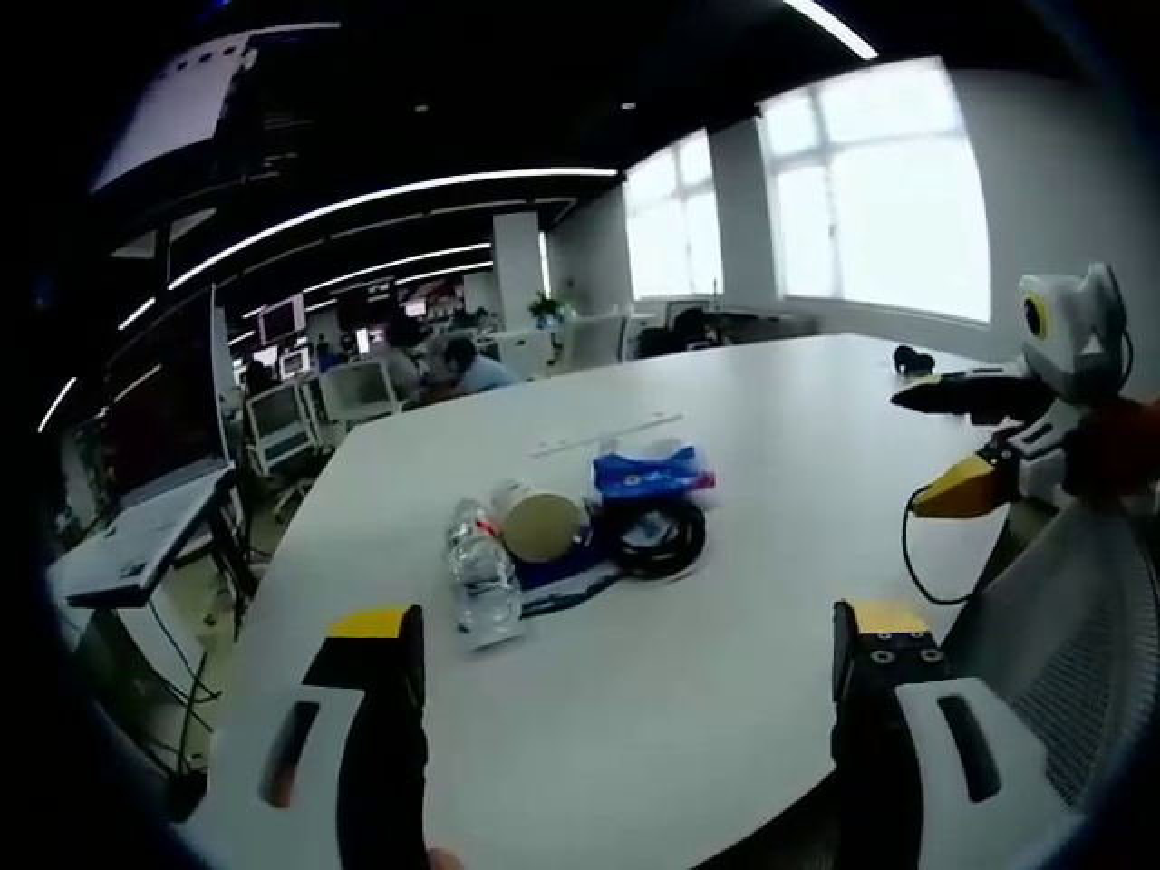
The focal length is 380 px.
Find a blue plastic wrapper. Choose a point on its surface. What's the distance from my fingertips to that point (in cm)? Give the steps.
Where the fingertips would meet: pixel (607, 595), depth ≈ 12.4 cm
Blue plastic wrapper: pixel (618, 475), depth ≈ 43.0 cm
Ahead = object depth − fingertip depth = 43.0 − 12.4 = 30.6 cm
Right of the fingertips ≈ 0.7 cm
Down from the fingertips ≈ -1.8 cm
Total distance = √(ahead² + right² + down²) = √(30.6² + 0.7² + (-1.8)²) = 30.7 cm
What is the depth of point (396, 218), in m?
3.785
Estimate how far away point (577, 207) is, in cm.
525.3
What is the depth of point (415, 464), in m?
0.634
